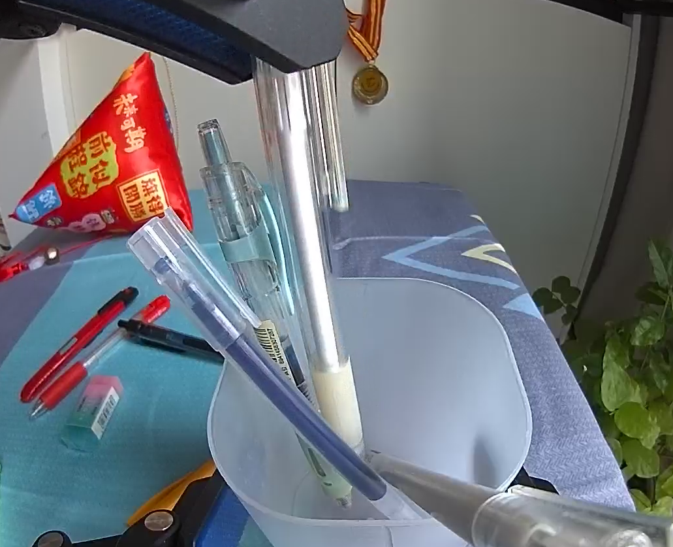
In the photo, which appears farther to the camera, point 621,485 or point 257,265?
point 621,485

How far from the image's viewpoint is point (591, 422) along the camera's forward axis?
17.2 cm

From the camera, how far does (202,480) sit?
8.6cm

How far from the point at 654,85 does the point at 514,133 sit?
331mm

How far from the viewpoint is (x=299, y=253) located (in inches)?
3.23

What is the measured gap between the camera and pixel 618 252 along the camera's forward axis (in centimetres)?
69.7

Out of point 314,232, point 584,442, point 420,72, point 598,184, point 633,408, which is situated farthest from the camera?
point 598,184

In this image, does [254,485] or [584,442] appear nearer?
[254,485]

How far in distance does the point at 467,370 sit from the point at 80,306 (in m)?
0.305

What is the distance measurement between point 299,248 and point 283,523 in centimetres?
5.6

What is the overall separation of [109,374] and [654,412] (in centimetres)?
52.4

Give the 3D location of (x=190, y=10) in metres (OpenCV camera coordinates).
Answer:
(-0.020, -0.035, 0.043)

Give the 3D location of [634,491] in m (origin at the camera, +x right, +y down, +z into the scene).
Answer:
(0.350, 0.243, 0.325)

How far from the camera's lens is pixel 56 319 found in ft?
0.890

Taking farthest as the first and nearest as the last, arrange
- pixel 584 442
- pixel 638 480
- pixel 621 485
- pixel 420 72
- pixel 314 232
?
pixel 420 72 → pixel 638 480 → pixel 584 442 → pixel 621 485 → pixel 314 232

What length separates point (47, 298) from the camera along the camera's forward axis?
0.298 meters

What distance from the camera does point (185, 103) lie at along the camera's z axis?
631 millimetres

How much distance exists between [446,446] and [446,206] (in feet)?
1.110

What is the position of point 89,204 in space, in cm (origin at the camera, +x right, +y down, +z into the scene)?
(-24.4, -7.7, 34.3)

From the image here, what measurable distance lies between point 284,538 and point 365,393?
6.0cm

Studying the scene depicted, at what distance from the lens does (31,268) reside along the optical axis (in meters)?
0.349

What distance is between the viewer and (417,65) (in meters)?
0.586
